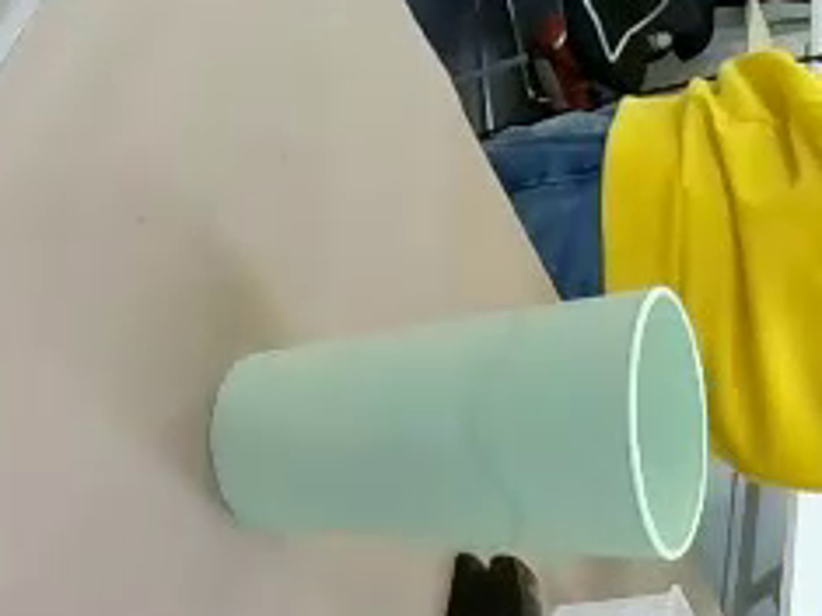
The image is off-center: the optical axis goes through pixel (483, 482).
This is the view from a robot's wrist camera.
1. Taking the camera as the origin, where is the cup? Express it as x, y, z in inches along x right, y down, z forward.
(0.7, -0.6, 14.9)
